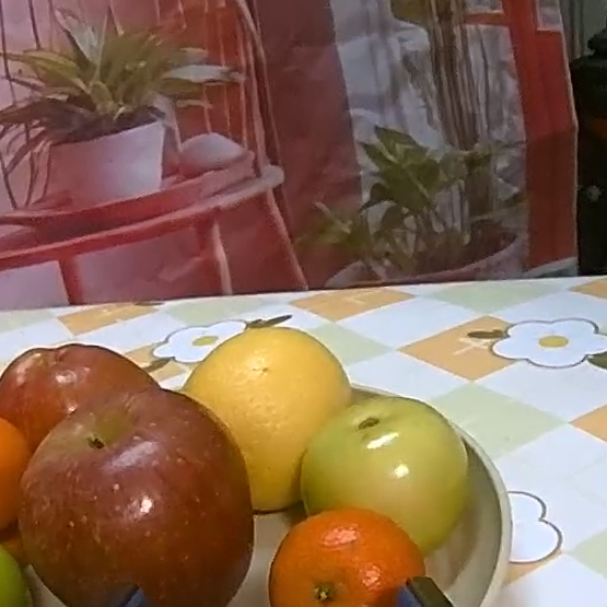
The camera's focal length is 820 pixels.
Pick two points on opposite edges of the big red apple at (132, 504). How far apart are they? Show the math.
Actual size ~ 5.9 cm
Opposite edges: (27, 467), (251, 547)
Size in the image = sqrt((251 - 27)**2 + (547 - 467)**2) = 238 px
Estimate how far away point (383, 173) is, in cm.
107.5
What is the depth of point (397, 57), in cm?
102.2
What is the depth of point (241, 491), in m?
0.20
